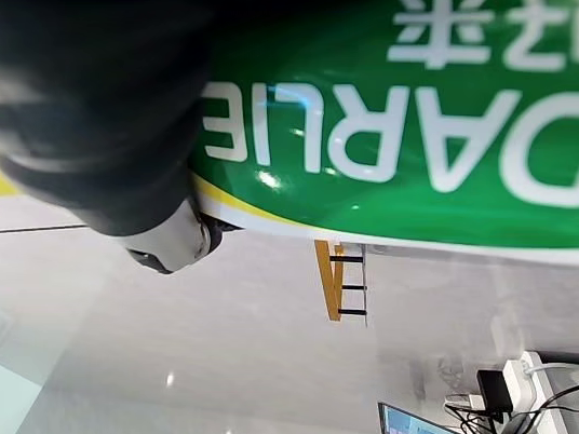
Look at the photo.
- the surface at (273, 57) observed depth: 10.0 centimeters
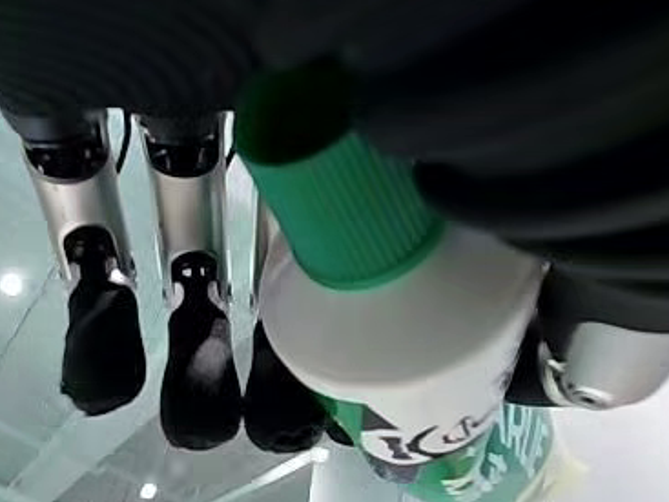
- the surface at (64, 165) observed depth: 13.4 centimeters
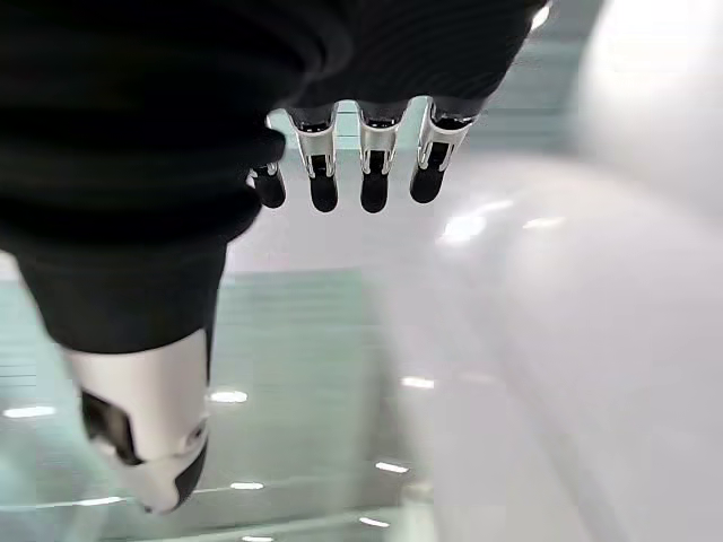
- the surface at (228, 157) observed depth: 6.1 centimeters
